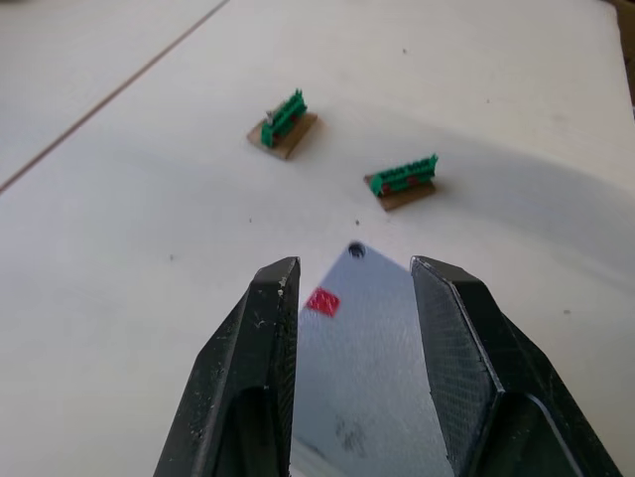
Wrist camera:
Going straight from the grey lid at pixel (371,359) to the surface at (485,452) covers 7.1 centimetres.
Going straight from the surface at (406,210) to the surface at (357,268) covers 10.9 centimetres.
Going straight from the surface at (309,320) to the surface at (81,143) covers 19.5 centimetres.
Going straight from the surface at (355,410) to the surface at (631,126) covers 39.6 centimetres.
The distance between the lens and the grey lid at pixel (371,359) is 13.3 centimetres.
